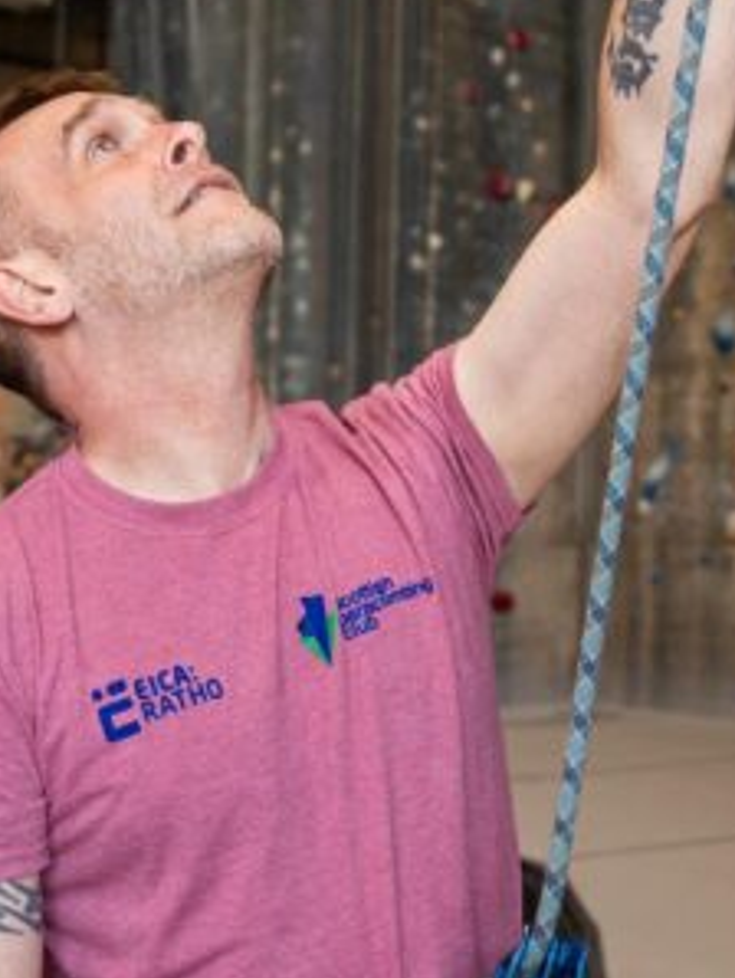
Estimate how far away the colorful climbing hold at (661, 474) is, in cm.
908.6
